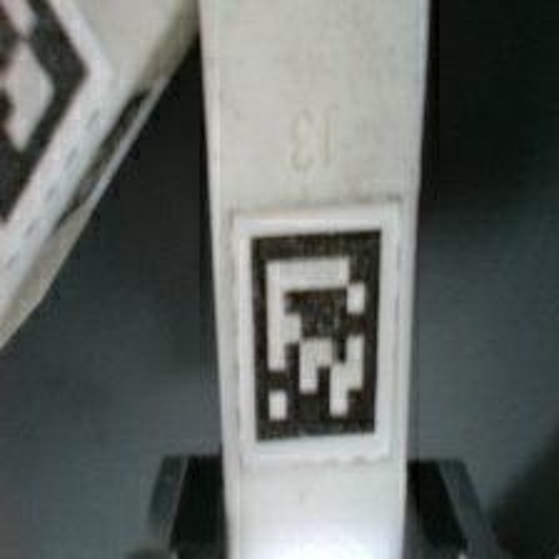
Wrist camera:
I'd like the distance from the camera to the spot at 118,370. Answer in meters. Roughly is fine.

0.10

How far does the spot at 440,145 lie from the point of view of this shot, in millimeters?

92

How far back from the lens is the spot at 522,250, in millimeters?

98

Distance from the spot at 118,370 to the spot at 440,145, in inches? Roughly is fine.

3

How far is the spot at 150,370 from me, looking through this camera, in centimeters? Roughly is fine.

10

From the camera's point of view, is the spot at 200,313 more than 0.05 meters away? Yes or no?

yes

